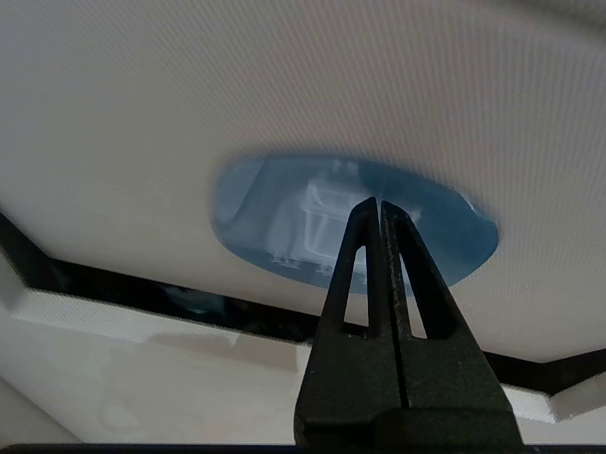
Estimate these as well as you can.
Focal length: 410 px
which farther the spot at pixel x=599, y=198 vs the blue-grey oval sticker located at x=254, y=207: the blue-grey oval sticker located at x=254, y=207
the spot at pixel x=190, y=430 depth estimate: 36.8 cm
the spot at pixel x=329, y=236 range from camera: 14.0 cm
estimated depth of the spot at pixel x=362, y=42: 8.0 cm
